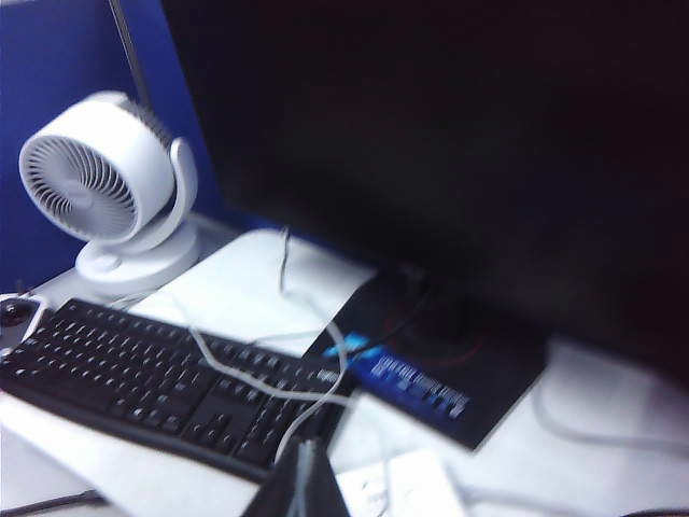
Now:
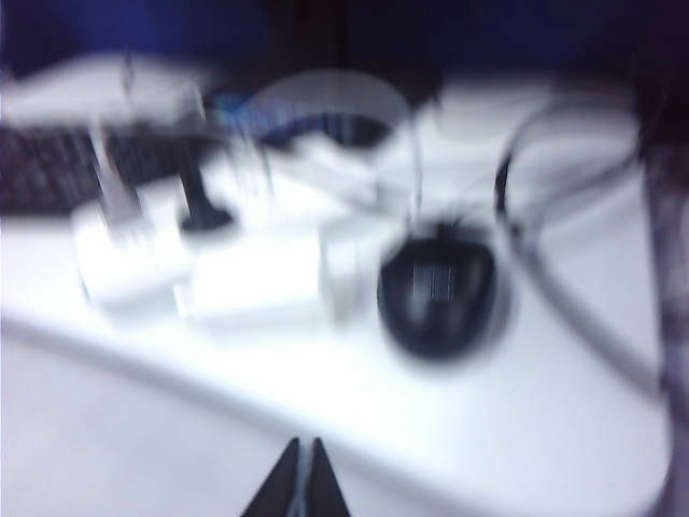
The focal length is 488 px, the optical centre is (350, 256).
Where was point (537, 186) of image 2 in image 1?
out of view
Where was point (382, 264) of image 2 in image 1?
out of view
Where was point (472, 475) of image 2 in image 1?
out of view
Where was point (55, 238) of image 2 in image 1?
[235, 499]
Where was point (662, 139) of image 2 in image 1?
out of view
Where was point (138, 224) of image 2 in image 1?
out of view
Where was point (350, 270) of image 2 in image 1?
out of view
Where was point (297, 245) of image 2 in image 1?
out of view
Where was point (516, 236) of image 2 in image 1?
out of view
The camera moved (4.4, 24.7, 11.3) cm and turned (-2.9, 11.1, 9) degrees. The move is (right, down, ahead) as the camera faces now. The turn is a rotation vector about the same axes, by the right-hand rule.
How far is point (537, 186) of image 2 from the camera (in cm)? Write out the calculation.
Same point in image 1: out of view, so can't triangulate
Depth by eye ≈ 34.8 cm
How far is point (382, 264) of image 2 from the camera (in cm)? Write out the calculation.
Same point in image 1: out of view, so can't triangulate
Depth by eye ≈ 25.3 cm
